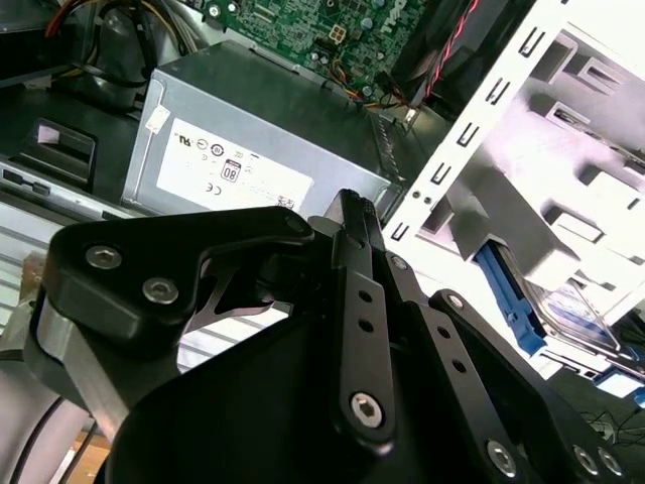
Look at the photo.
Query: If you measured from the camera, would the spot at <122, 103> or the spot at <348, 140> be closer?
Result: The spot at <348, 140>
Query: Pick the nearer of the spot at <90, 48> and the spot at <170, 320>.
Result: The spot at <170, 320>
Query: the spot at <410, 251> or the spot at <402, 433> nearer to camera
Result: The spot at <402, 433>
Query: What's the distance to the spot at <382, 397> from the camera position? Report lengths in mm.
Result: 66 millimetres
